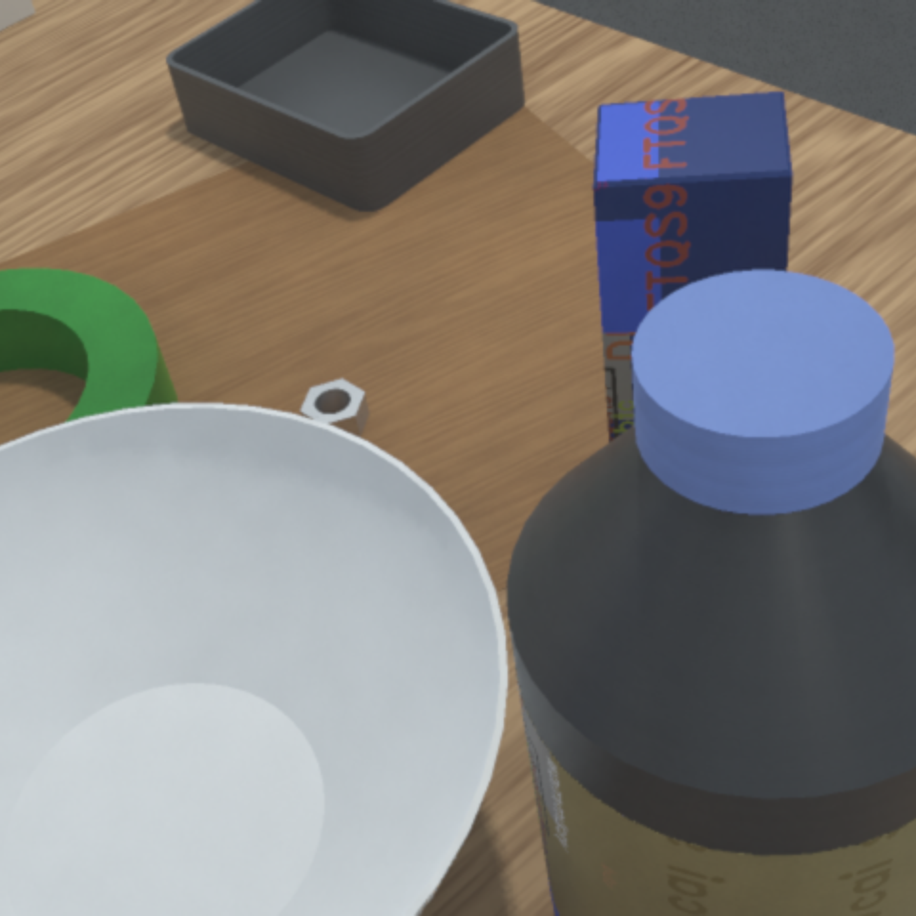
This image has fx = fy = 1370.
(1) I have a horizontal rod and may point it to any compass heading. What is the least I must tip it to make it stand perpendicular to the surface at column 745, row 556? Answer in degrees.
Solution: around 37 degrees
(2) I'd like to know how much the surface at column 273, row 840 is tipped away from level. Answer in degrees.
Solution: around 0 degrees
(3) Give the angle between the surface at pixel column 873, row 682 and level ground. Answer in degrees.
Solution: around 53 degrees
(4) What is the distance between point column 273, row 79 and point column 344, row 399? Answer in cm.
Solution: around 19.0 cm
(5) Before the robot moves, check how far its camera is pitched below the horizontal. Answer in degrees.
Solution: around 45 degrees
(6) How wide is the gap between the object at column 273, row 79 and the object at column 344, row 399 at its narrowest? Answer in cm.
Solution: around 9.1 cm
